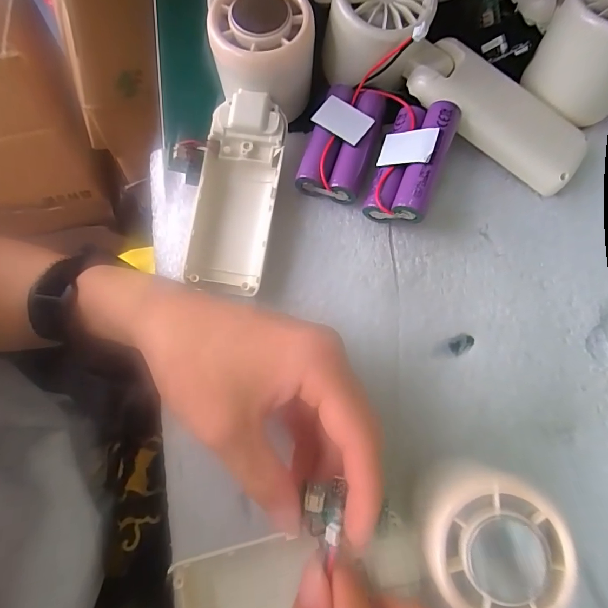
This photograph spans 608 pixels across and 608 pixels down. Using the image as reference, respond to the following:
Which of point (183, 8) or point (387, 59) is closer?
point (387, 59)

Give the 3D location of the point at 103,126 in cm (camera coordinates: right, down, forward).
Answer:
(-27.7, -24.5, 55.0)

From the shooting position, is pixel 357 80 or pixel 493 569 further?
pixel 357 80

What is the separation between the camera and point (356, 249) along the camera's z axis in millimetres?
228

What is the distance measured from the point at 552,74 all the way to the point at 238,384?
0.792 ft

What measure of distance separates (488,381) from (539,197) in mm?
111

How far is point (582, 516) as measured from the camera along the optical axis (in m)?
0.20

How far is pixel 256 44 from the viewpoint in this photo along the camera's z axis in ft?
0.67

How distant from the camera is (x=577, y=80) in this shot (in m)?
0.22

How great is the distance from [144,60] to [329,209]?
1.297ft

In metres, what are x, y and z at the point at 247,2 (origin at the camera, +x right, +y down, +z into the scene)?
(-0.030, -0.159, 0.211)

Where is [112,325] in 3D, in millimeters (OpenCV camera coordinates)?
(-89, 10, 186)

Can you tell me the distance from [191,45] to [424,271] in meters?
0.29

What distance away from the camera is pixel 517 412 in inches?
8.39

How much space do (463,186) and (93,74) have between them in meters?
0.48

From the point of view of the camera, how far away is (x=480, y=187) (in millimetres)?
235

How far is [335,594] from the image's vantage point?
0.16 metres

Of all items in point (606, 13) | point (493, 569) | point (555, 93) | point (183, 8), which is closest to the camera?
point (493, 569)

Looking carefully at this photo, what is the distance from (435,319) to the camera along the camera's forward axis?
0.22 metres

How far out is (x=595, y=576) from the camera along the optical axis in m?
0.20

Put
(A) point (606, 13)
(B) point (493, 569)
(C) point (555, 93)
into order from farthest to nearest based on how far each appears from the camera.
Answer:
(C) point (555, 93)
(A) point (606, 13)
(B) point (493, 569)

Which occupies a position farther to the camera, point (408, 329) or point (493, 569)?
point (408, 329)

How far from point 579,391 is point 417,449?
0.305 feet
